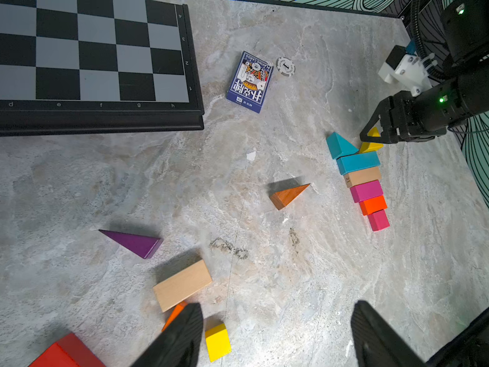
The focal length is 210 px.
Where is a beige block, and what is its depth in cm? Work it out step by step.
Position in the image: (182, 284)
Edge pixels: (176, 274), (189, 297)
Apparent size = √((189 - 176)² + (297 - 274)²) = 26 px
Actual size ≈ 2.9 cm
Depth = focal length · actual size / apparent size = 210 · 2.9 / 26 = 23.4 cm
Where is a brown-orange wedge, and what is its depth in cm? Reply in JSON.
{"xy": [288, 195], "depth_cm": 31.3}
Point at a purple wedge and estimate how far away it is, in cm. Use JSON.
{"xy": [132, 242], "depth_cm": 23.7}
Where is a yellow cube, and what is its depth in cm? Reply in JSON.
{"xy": [217, 341], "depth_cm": 24.3}
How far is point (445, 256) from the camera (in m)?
0.427
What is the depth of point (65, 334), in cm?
22.1
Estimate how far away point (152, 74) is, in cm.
27.9
